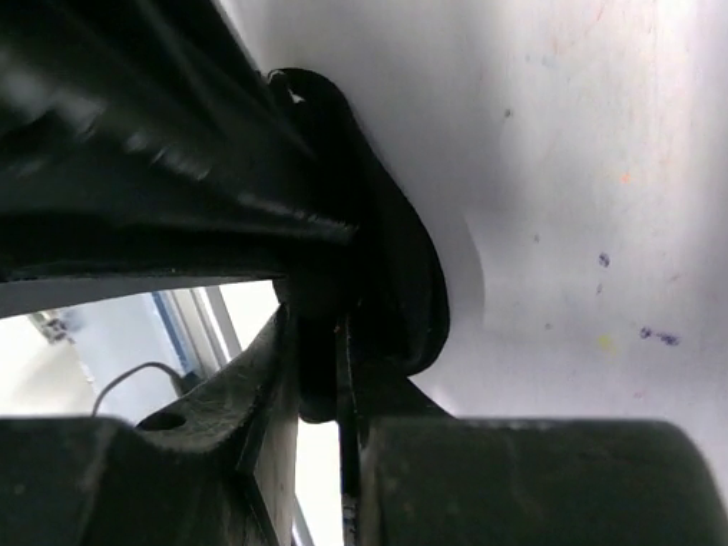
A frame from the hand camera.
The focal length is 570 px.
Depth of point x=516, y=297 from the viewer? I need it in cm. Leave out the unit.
12.0
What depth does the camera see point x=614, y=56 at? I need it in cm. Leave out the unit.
8.3
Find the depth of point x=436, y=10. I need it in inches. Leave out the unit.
3.9
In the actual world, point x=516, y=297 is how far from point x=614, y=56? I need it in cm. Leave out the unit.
5.3
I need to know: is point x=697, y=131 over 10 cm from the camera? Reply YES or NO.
NO
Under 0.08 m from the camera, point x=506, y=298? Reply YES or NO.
NO
